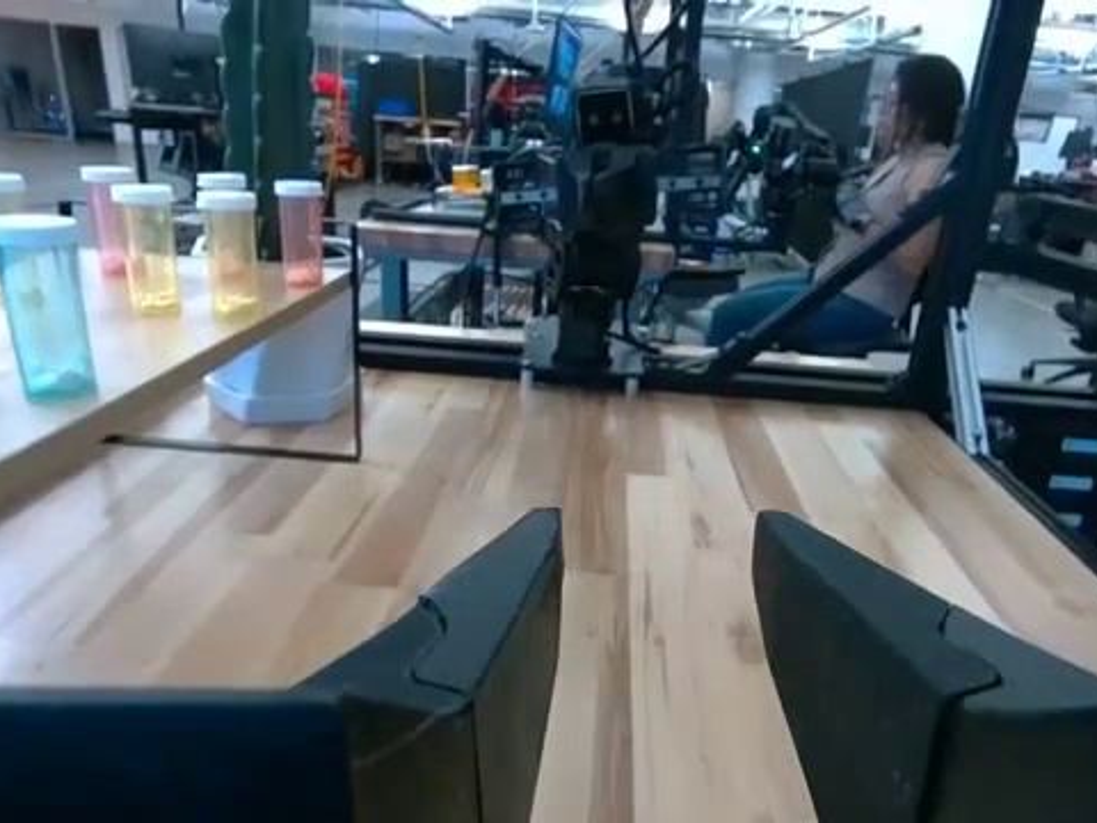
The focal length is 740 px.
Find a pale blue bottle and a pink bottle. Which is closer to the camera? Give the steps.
Pale blue bottle: at (28, 238), depth ≈ 24.4 cm
Pink bottle: at (302, 193), depth ≈ 43.8 cm
Compare the depths: 24.4 < 43.8
Closer to the camera: pale blue bottle
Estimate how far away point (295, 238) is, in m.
0.451
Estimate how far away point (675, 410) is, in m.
0.721
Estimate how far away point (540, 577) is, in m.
0.082
